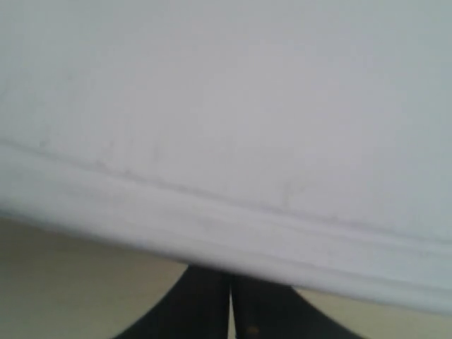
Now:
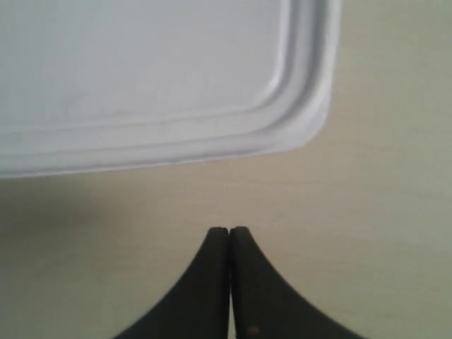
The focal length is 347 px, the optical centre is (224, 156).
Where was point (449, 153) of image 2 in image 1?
out of view
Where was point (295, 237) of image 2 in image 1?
out of view
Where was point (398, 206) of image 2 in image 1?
out of view
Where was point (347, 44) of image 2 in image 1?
out of view
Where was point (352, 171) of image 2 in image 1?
out of view
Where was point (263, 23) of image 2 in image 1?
out of view
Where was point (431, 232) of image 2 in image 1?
out of view
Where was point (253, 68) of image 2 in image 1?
out of view
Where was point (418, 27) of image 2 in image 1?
out of view
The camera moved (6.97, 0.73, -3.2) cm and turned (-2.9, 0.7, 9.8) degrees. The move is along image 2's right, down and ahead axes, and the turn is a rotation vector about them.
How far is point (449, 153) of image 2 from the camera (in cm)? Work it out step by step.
Match in image 1: out of view, so can't triangulate
Depth by eye ≈ 16.1 cm
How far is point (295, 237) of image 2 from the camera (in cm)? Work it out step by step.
Match in image 1: out of view, so can't triangulate
Depth by eye ≈ 16.7 cm
